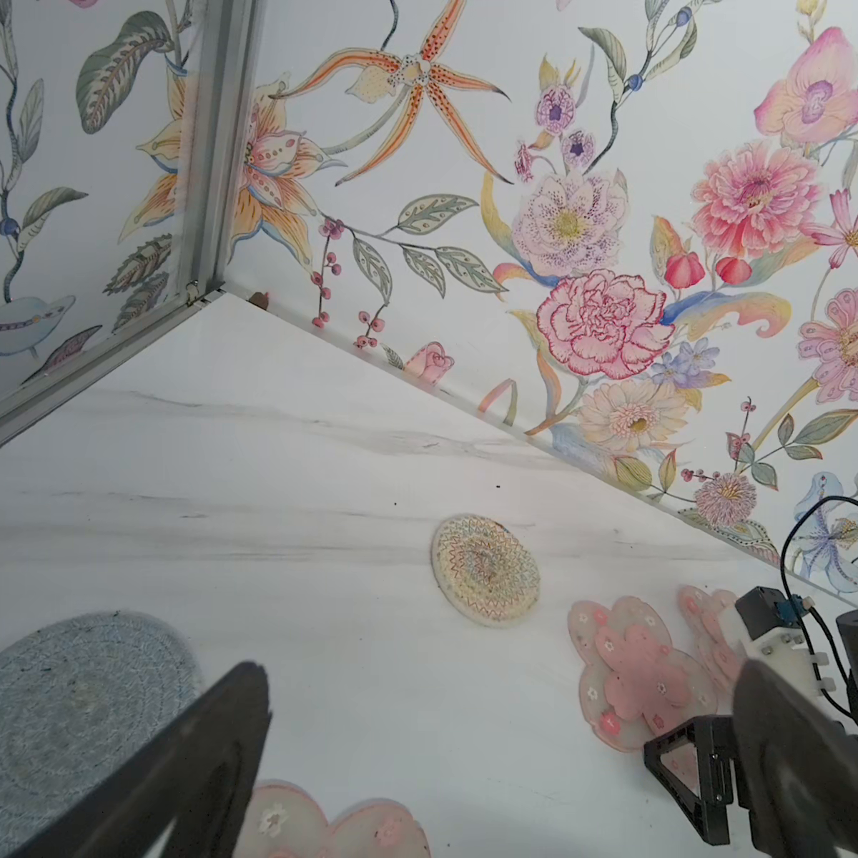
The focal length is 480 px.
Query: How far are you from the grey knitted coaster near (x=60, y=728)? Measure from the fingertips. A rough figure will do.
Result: Around 11 inches
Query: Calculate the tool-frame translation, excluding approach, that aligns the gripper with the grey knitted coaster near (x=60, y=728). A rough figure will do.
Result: 9 inches to the left and 6 inches down
